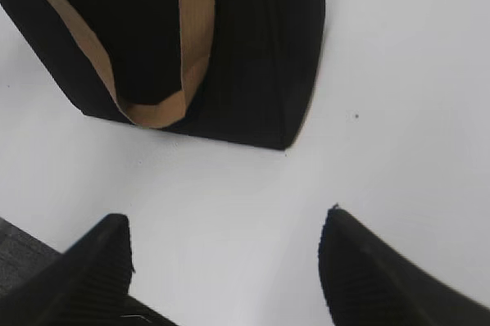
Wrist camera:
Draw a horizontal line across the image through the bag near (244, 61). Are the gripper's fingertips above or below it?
below
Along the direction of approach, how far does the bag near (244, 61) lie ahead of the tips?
7.9 inches
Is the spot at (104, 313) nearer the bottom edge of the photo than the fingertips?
yes
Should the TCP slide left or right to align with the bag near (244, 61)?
right
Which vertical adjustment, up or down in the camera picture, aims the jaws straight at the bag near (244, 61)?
up
